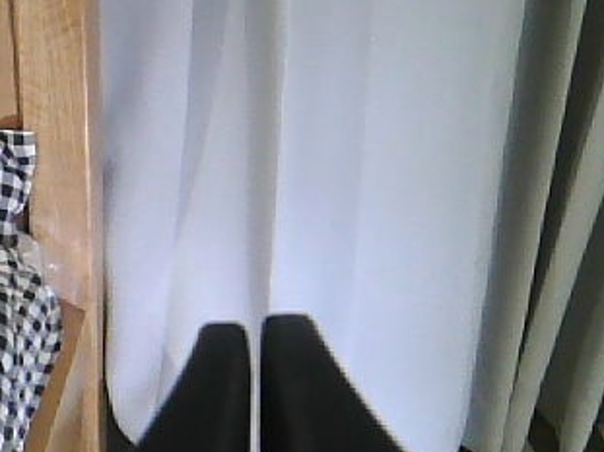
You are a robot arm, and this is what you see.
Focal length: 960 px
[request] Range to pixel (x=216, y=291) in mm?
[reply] 1016 millimetres
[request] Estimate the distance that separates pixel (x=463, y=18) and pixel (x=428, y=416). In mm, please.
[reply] 450 millimetres
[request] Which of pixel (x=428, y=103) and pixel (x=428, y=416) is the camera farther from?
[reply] Pixel (x=428, y=416)
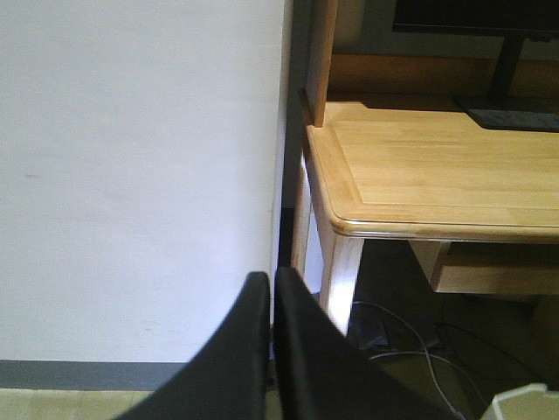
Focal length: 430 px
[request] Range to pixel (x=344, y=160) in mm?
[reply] 650 millimetres
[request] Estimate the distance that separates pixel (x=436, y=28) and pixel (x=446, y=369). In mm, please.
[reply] 919 millimetres
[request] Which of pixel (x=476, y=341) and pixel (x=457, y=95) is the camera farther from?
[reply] Pixel (x=476, y=341)
